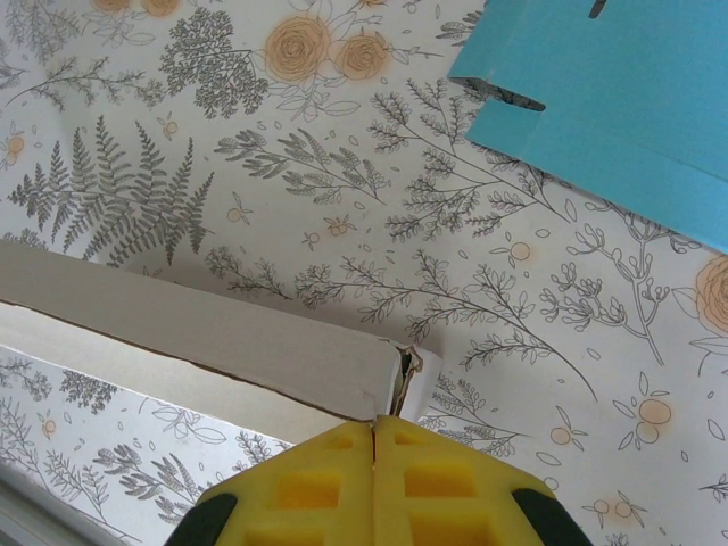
For avoiding the box at (284, 375), which lateral direction is correct for the gripper?
Answer: right
Would the fingertips move past the box at (284, 375) with the gripper advancing 0.019 m? (Y/N)
Answer: N
